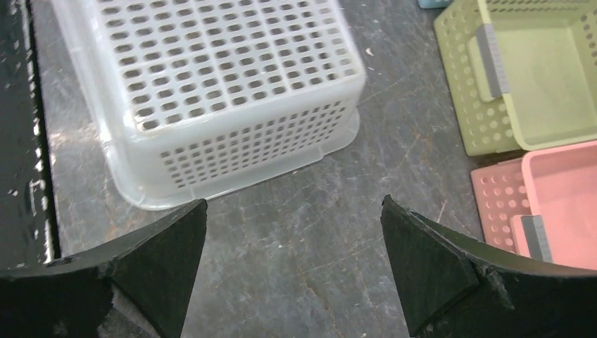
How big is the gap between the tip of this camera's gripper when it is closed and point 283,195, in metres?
0.176

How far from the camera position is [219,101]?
0.710 feet

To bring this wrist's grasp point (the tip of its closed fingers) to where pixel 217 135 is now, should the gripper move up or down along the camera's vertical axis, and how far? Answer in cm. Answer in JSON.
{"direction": "up", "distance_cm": 4.2}

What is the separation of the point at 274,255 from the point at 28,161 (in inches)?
9.40

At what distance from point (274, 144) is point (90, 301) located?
0.223m

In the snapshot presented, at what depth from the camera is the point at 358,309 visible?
1.077 ft

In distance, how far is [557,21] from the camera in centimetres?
46.8

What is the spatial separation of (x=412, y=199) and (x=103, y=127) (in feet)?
1.120

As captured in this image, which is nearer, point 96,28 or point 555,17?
point 96,28

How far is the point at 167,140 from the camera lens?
20.6 cm

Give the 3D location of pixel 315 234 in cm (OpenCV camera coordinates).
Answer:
(1.9, 7.0, 32.7)

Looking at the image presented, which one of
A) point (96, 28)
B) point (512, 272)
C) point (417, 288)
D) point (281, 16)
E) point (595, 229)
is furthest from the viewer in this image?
point (595, 229)

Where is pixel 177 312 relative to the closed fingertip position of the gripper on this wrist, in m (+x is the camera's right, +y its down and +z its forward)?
(-0.043, 0.036, -0.038)

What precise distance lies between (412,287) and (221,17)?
0.221 metres

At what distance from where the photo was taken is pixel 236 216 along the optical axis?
308 mm

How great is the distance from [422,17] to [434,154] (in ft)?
0.625

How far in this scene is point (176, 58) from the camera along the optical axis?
0.214 m

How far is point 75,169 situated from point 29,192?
0.039 meters

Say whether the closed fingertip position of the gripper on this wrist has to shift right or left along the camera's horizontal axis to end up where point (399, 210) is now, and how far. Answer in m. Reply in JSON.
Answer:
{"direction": "right", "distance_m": 0.043}

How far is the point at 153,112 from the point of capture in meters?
0.204

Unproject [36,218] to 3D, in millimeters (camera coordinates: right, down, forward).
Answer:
(-226, 42, 262)

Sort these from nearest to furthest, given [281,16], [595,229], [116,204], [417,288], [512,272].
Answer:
[512,272], [417,288], [281,16], [116,204], [595,229]

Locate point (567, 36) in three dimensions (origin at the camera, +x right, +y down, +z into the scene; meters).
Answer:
(0.429, -0.212, 0.480)

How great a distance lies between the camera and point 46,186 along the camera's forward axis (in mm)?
268

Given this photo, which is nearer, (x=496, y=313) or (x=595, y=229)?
(x=496, y=313)

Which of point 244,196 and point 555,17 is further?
point 555,17

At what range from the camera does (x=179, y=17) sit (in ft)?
0.722
